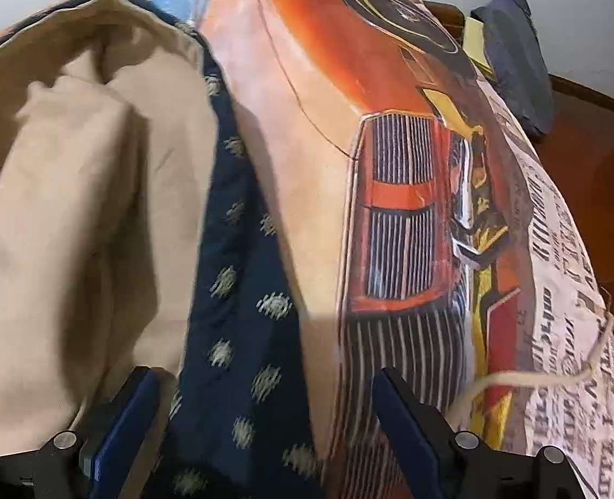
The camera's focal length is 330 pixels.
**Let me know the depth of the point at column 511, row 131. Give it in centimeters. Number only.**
20.9

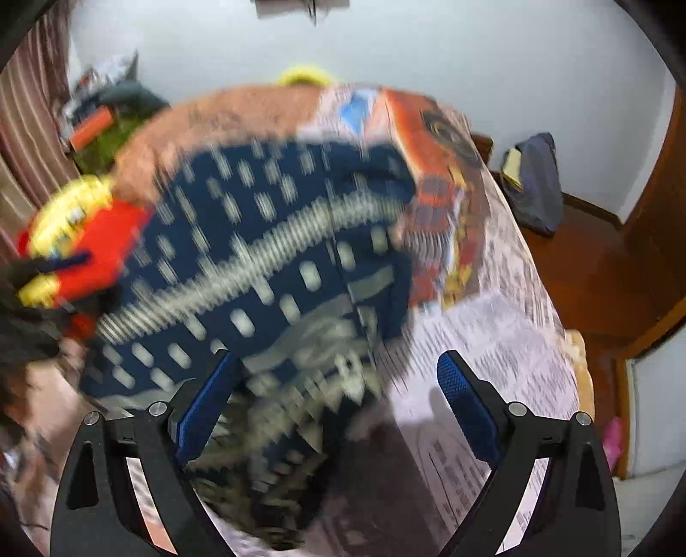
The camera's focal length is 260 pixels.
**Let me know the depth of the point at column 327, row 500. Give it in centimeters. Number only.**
11.9

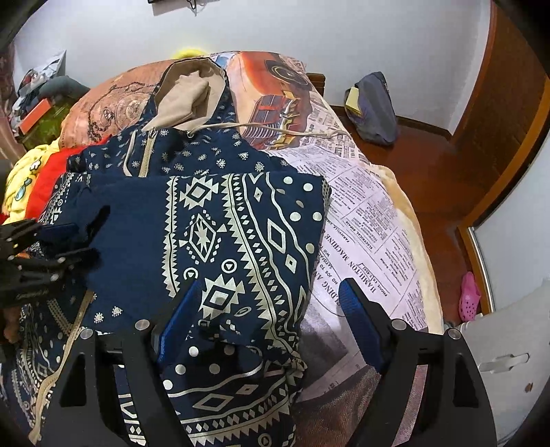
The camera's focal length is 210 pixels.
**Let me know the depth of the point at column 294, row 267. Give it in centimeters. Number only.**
13.8

